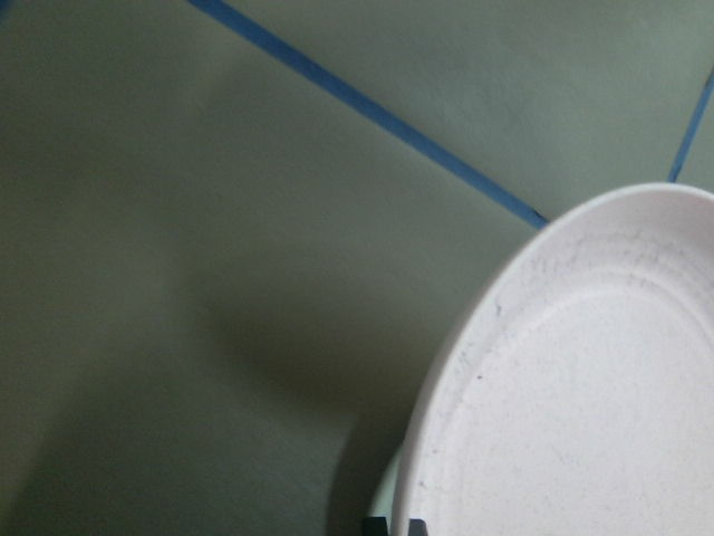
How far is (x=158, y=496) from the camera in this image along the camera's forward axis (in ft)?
0.824

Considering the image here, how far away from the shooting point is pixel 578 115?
0.338 metres

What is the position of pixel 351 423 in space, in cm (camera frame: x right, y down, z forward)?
(-0.3, 8.5, 28.9)

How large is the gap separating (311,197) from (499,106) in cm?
13.2

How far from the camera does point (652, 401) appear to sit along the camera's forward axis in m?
0.221

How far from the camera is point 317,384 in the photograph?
280mm

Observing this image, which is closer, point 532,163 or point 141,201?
point 141,201

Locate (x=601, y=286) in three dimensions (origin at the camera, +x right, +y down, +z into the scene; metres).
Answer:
(0.100, 0.006, 0.211)

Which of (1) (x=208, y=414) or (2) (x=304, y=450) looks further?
(2) (x=304, y=450)

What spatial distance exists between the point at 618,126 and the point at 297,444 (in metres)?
0.294

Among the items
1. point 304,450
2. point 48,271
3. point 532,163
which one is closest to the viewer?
point 48,271

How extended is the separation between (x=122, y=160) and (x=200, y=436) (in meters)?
0.137

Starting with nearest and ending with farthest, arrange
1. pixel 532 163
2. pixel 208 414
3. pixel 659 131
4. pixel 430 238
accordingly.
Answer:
pixel 208 414 < pixel 430 238 < pixel 532 163 < pixel 659 131

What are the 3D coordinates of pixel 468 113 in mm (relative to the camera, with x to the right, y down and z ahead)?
(65, -93, 305)

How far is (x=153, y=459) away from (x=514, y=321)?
0.596 feet

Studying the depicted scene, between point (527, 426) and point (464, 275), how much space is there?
0.132 m

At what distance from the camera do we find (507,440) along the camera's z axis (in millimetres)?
187

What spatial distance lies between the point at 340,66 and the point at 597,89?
0.182 meters

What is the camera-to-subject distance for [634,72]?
354mm

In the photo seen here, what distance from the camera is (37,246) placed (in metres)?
0.224

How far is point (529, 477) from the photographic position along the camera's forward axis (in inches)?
7.44

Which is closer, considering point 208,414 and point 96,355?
point 96,355

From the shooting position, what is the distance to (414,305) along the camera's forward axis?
29.9 centimetres
